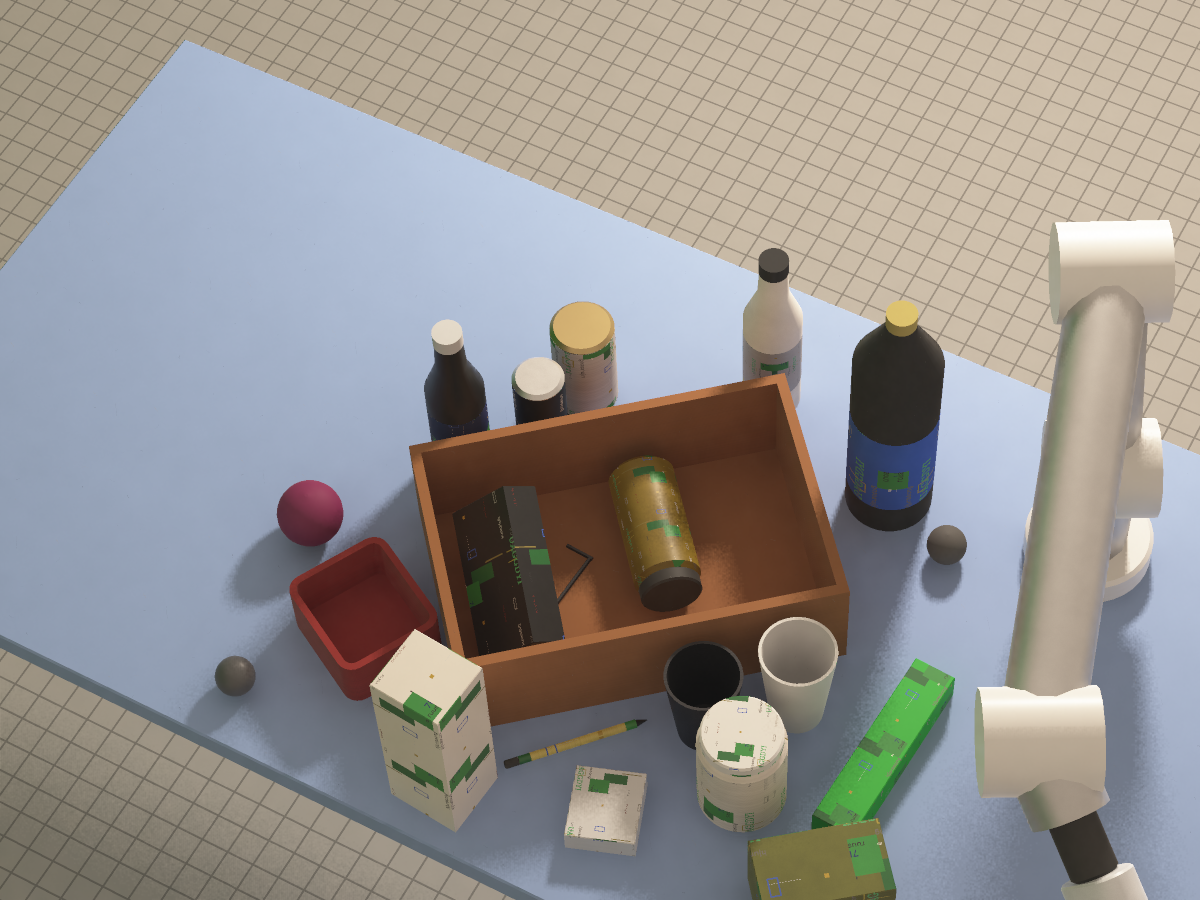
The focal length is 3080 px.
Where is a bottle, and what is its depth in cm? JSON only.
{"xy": [453, 387], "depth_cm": 300.6}
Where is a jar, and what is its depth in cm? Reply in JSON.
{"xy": [741, 764], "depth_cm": 281.1}
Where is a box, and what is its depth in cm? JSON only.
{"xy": [605, 810], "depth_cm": 290.0}
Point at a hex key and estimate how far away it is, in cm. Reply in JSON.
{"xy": [578, 573], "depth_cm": 306.9}
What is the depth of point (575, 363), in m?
3.095
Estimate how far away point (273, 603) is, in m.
3.071
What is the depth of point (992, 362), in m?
4.103
